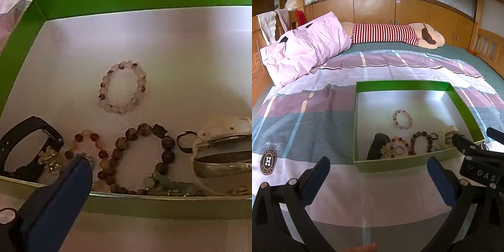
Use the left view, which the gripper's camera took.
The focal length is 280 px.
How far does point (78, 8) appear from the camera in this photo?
29.0 centimetres

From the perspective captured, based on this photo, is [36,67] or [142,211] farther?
[36,67]

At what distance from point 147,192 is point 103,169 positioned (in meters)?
0.044

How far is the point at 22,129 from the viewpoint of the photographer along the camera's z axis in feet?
0.758

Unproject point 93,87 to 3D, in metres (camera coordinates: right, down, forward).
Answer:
(-0.034, -0.040, 0.292)

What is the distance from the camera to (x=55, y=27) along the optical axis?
0.322 meters

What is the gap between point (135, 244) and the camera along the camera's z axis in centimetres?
20.6

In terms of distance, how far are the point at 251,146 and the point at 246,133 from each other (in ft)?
0.034

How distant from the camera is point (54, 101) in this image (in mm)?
300

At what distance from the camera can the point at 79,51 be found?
0.327 meters

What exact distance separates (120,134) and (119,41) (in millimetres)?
119

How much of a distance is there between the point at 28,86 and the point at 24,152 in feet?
0.240

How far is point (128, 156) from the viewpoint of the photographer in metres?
0.243

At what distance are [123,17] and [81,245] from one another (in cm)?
23.1

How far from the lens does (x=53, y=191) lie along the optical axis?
9.5 cm

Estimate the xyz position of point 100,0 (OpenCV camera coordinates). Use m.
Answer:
(-0.032, -0.131, 0.275)

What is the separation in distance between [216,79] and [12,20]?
340mm

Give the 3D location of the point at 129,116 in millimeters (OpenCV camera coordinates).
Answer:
(3, -9, 263)

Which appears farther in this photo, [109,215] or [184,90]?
[184,90]

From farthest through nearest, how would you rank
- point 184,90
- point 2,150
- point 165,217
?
point 184,90 → point 2,150 → point 165,217

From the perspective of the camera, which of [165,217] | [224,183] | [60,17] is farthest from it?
[60,17]

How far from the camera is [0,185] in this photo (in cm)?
21.2

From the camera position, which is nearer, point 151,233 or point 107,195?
point 107,195
